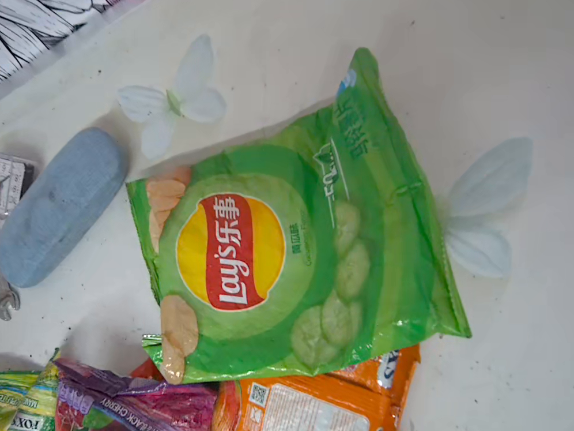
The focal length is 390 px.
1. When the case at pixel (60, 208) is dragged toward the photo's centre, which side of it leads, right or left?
Right
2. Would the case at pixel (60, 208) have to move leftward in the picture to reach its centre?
No
